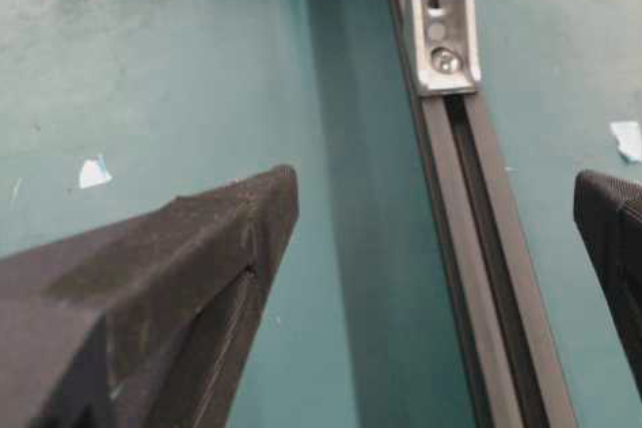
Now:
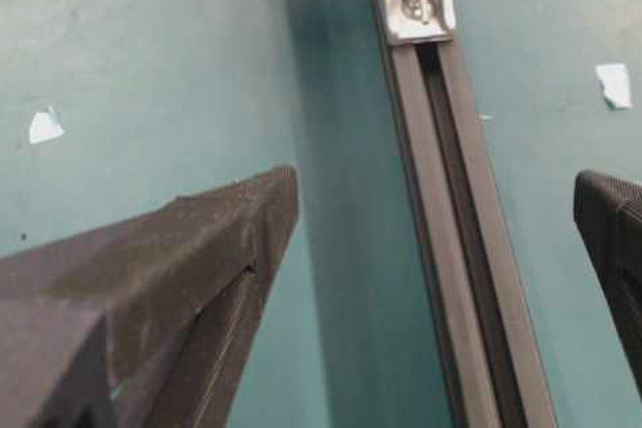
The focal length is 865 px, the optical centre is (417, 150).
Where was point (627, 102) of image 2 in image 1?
[641, 156]
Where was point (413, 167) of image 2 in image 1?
[442, 206]
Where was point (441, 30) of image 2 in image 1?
[467, 82]
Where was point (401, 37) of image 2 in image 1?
[430, 88]
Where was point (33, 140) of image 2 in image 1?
[83, 185]
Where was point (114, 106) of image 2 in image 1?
[159, 155]
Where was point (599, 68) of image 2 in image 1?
[613, 125]
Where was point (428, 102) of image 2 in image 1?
[455, 147]
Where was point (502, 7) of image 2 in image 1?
[521, 69]
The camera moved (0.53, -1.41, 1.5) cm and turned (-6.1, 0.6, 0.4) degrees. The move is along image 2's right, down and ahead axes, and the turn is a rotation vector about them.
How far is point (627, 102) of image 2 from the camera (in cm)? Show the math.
Match in image 1: (641, 156)
Lens distortion: small
With the camera's turn undone = (641, 156) rotated by (6.1, -0.6, -0.4) degrees = (632, 62)
Shift in y = 62 - 102 = -40 px
Pixels from centre = 62 - 150 = -88 px
Depth = (focal length · move down - pixels from centre · move ahead) / shift = (865 · (-1.41) - (-88) · 1.5) / (-40) = (-1219.65 - (-132)) / (-40) = -1087.65 / (-40) = 27.2 cm
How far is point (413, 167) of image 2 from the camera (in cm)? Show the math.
Match in image 1: (442, 206)
Lens distortion: small
With the camera's turn undone = (442, 206) rotated by (6.1, -0.6, -0.4) degrees = (433, 114)
Shift in y = 114 - 167 = -53 px
Pixels from centre = 114 - 150 = -36 px
Depth = (focal length · move down - pixels from centre · move ahead) / shift = (865 · (-1.41) - (-36) · 1.5) / (-53) = (-1219.65 - (-54)) / (-53) = -1165.65 / (-53) = 22.0 cm
